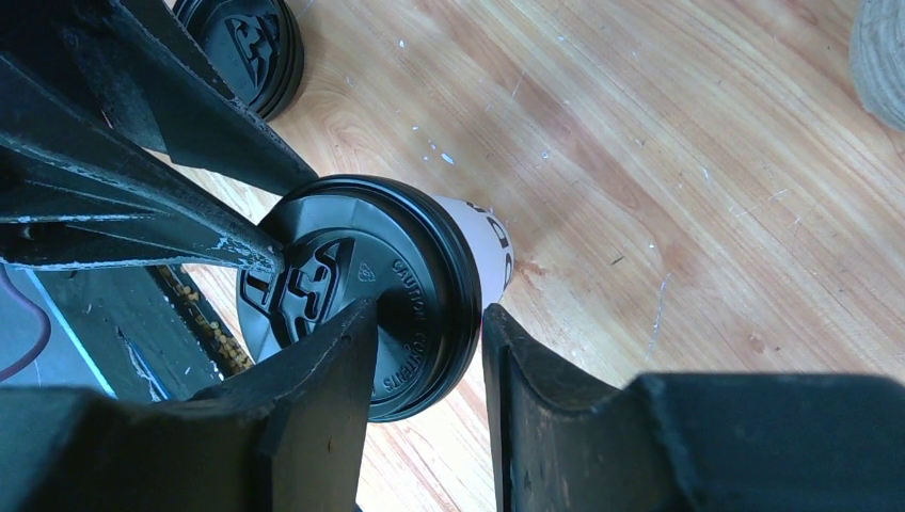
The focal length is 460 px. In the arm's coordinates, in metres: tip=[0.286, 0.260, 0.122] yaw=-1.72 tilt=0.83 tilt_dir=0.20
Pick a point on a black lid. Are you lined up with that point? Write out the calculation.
Black lid: at (371, 239)
Going straight down, the gripper lands at: (429, 308)
Offset right in the image ~ -0.016 m
Offset up in the image ~ 0.023 m
Image right, in the arm's axes = (cos(yaw), sin(yaw)) = (cos(-1.72), sin(-1.72)) = (-0.149, -0.989)
Image up, in the arm's axes = (-sin(yaw), cos(yaw)) = (0.989, -0.149)
Move = offset right * image right + offset up * image up = -0.016 * (-0.149, -0.989) + 0.023 * (0.989, -0.149) = (0.025, 0.012) m
New position = tip + move = (0.286, 0.260) + (0.025, 0.012) = (0.311, 0.272) m
Distance to move = sqrt(0.025**2 + 0.012**2) = 0.028 m
Lined up (within 0.02 m)? 0.028 >= 0.02, so no
